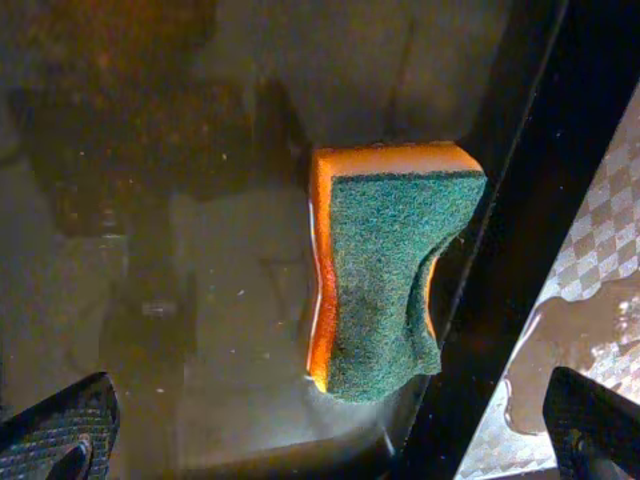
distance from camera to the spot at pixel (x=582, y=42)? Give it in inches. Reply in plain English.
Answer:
Estimated at 5.9 in.
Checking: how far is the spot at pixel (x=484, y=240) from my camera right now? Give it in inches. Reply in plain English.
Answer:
7.2 in, roughly.
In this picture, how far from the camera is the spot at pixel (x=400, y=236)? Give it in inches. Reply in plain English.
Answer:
About 5.3 in from the camera.
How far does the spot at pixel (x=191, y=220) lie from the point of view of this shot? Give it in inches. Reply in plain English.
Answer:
About 5.8 in from the camera.
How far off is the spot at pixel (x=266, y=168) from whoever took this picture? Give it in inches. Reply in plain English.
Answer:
Approximately 5.8 in.
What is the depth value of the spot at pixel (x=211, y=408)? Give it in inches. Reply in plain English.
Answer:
It's roughly 7.4 in from the lens.
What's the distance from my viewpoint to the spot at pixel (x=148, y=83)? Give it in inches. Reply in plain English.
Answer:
About 4.9 in from the camera.
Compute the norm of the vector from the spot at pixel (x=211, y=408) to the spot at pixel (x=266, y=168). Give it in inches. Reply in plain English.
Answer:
The distance is about 4.3 in.
